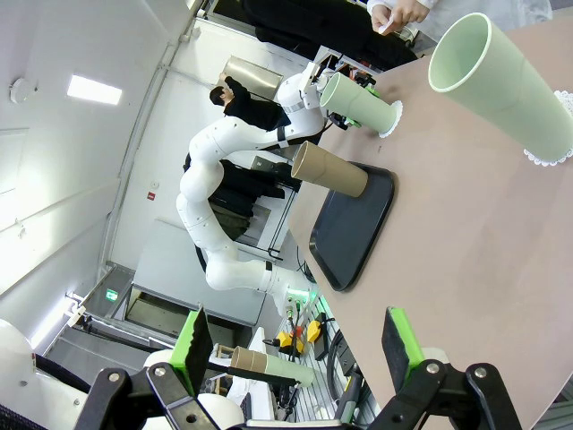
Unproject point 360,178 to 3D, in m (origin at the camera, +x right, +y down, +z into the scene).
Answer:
(0.155, -0.097, 0.694)

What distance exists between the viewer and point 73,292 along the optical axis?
3468 mm

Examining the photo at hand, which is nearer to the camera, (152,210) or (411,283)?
(411,283)

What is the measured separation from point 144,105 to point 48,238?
2264 millimetres

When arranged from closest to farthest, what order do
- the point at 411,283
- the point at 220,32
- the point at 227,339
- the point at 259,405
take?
the point at 411,283
the point at 259,405
the point at 220,32
the point at 227,339

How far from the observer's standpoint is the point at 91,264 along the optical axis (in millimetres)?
3927

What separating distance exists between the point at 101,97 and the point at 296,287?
273.5 cm

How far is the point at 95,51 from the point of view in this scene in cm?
213.7

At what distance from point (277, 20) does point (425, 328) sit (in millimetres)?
2453

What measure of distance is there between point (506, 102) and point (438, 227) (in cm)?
23.8

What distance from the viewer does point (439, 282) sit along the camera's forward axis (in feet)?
1.266

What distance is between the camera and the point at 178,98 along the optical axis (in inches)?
164.06

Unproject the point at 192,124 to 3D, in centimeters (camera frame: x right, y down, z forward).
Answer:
(-136.2, -137.4, 426.6)

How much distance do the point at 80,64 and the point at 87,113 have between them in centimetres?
56.4

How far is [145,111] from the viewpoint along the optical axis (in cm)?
391.1

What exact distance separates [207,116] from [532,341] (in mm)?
4545

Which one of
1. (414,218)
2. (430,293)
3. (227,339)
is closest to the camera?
(430,293)

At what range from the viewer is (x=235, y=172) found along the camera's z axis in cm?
413.2

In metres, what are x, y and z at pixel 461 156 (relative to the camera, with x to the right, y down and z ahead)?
(0.250, -0.097, 0.420)

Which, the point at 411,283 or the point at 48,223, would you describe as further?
the point at 48,223

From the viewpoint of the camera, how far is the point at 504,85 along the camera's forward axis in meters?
0.204

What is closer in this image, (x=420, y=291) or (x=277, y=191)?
(x=420, y=291)

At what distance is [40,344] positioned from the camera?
98.00 inches
